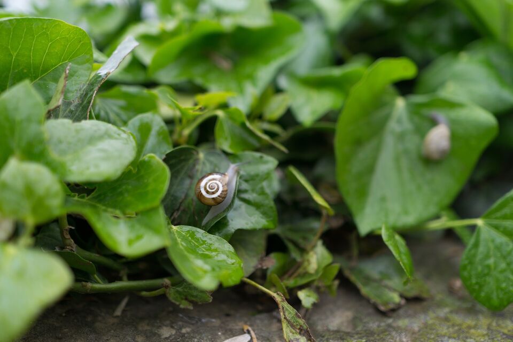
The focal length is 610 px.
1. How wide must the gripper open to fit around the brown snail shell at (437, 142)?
0.012 m
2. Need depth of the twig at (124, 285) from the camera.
0.210 m
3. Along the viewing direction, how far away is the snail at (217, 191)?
0.213 m
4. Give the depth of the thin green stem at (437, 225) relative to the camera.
0.262 m
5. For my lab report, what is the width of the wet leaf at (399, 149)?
0.064 m
